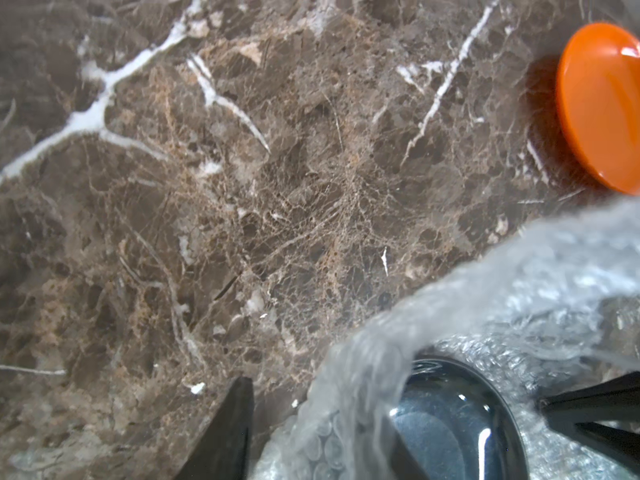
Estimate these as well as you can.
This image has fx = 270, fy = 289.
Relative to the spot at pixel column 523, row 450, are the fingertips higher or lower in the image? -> higher
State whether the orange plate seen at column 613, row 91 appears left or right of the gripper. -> right
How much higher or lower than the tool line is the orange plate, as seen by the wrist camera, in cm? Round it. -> up: 9
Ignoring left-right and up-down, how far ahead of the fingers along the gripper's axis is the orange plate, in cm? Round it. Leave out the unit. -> 22
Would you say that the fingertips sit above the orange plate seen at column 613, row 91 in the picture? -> no
